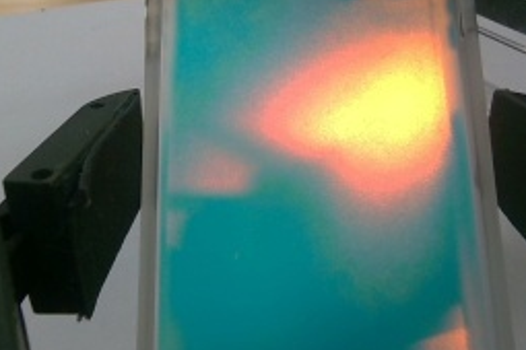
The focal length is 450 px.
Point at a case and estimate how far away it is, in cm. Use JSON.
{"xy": [320, 235], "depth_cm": 8.4}
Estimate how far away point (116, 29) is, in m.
0.360
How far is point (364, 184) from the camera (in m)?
0.087
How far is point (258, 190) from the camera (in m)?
0.087
